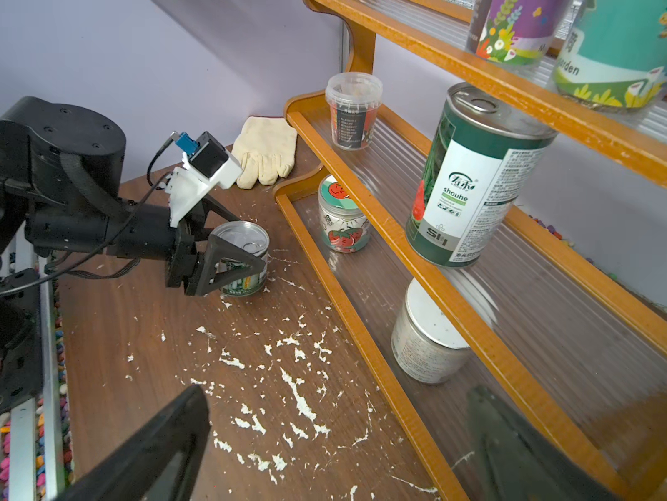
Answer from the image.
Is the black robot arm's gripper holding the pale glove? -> No, it isn't.
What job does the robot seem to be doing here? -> It seems to be handling cans and jars next to a shelf, perhaps to stock or tidy it.
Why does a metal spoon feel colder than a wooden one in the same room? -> Metal conducts heat away from your hand faster than wood does.
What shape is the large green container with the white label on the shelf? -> A cylinder
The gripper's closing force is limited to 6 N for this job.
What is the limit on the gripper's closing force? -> The closing force is limited to 6 N.
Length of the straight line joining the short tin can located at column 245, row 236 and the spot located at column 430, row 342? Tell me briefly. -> About 0.254 metres.
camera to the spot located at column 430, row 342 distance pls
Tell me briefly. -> 0.264 metres.
